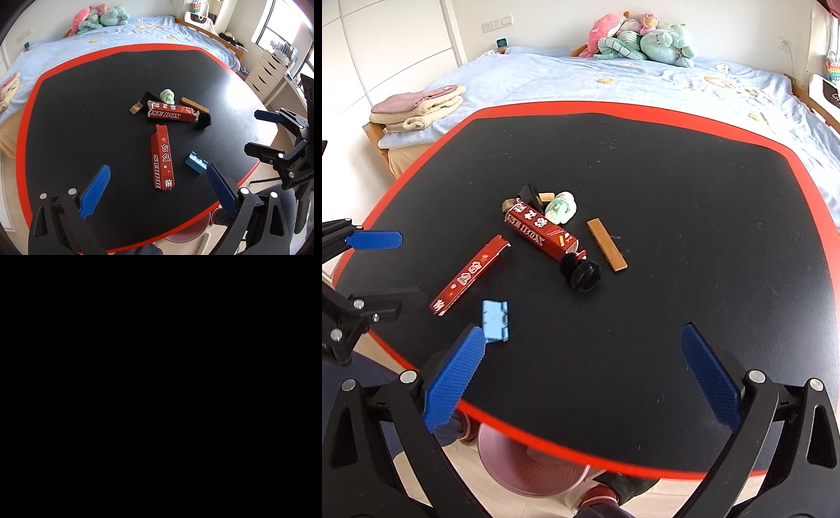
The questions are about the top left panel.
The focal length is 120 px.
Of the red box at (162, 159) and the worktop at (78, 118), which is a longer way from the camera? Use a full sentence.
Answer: In terms of distance to the camera, between the red box at (162, 159) and the worktop at (78, 118) the larger belongs to the worktop.
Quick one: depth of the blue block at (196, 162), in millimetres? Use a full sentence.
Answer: The blue block at (196, 162) has a depth from the camera of 163mm.
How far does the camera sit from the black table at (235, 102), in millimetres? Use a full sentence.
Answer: The camera sees the black table at (235, 102) at a depth of 274mm.
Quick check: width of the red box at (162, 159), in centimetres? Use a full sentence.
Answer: The red box at (162, 159) is approximately 2.6cm in width.
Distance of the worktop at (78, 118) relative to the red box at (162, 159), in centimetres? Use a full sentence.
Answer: Taking depth into account, the red box at (162, 159) and the worktop at (78, 118) are 16.5cm apart.
